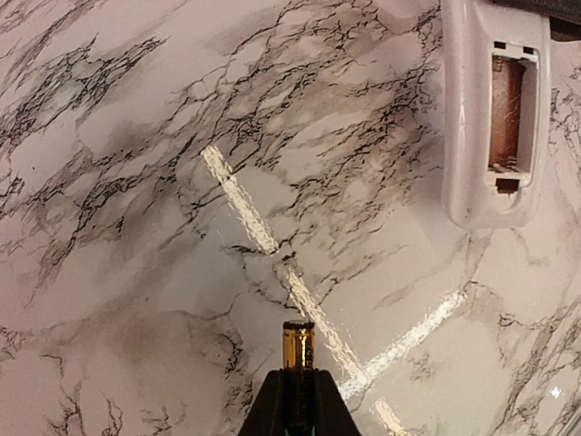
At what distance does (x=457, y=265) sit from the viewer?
146 millimetres

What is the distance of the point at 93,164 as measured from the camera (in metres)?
0.138

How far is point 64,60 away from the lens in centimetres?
14.6

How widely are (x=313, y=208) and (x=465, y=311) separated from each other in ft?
0.322

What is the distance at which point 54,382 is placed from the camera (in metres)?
0.117

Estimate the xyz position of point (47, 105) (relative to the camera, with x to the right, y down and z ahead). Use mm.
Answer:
(-157, -75, 140)

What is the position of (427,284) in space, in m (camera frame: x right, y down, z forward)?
(0.066, 0.030, 0.143)

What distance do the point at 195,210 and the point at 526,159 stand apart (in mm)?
149

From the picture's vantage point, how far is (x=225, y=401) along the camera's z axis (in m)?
0.126

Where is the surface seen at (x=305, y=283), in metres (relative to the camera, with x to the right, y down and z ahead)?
(0.004, 0.027, 0.138)

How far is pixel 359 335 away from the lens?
13.6 cm

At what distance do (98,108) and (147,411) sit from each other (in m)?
0.166

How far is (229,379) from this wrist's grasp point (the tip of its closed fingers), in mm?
51

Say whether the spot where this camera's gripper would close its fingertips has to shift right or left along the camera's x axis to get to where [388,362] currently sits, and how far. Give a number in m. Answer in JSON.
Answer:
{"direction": "right", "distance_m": 0.044}

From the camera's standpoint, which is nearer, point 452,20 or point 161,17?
point 452,20

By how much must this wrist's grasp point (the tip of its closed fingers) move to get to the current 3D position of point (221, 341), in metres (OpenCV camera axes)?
(-0.035, 0.001, 0.038)

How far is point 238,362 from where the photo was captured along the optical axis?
5.11 inches

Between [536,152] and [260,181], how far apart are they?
12.4 centimetres

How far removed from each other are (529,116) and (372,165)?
0.263ft

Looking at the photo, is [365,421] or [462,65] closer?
[462,65]

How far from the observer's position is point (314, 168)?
14.7cm

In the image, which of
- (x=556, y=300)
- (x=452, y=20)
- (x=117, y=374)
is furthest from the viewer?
(x=556, y=300)

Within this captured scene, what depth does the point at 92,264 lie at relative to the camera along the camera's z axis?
5.12 inches

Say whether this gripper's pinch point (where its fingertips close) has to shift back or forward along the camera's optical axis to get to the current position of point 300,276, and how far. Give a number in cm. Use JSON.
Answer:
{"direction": "forward", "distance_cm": 4.5}

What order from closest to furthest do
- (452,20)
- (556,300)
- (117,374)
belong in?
(452,20)
(117,374)
(556,300)

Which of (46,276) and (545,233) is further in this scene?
(545,233)

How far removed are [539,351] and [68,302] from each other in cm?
27.9
